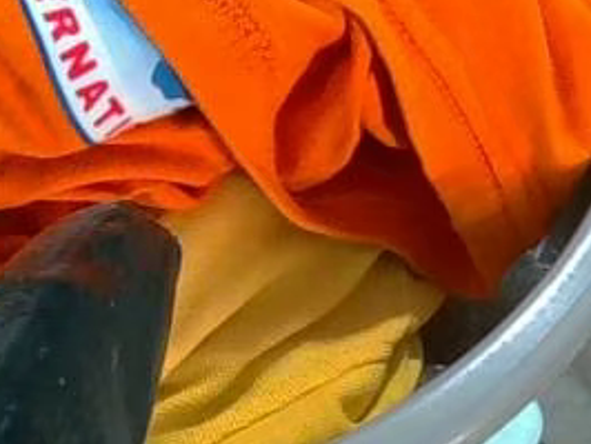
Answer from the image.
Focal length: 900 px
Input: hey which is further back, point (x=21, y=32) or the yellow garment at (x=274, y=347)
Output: yellow garment at (x=274, y=347)
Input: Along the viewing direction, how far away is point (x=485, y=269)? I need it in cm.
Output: 23.2
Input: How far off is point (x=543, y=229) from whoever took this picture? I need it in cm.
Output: 23.2
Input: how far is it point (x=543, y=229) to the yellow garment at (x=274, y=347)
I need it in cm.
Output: 7.7
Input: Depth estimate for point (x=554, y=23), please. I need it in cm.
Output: 21.2
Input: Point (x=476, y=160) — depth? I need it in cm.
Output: 21.5
